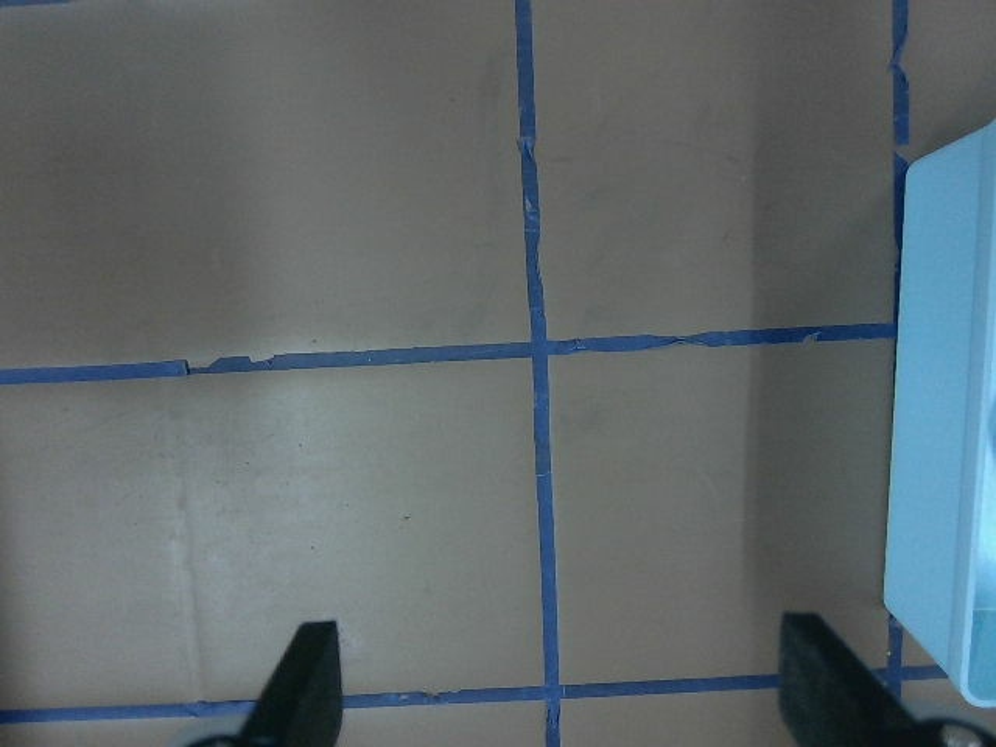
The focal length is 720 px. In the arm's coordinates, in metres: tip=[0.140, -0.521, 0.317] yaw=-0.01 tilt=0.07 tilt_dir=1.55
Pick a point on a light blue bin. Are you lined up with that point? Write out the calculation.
Light blue bin: at (942, 494)
Going straight down, the gripper lands at: (521, 439)
Error right in the image ≈ 0.239 m
Error up in the image ≈ -0.028 m
Image right, in the arm's axes = (cos(yaw), sin(yaw)) = (cos(-0.01), sin(-0.01)) = (1.000, -0.010)
Image up, in the arm's axes = (-sin(yaw), cos(yaw)) = (0.010, 1.000)
Move = error right · image right + error up · image up = 0.239 · (1.000, -0.010) + (-0.028) · (0.010, 1.000) = (0.239, -0.030) m
New position = tip + move = (0.140, -0.521) + (0.239, -0.030) = (0.379, -0.551) m
Distance to move = √(0.239² + (-0.030)²) = 0.241 m
Lined up (within 0.02 m)? 0.241 ≥ 0.02, so no
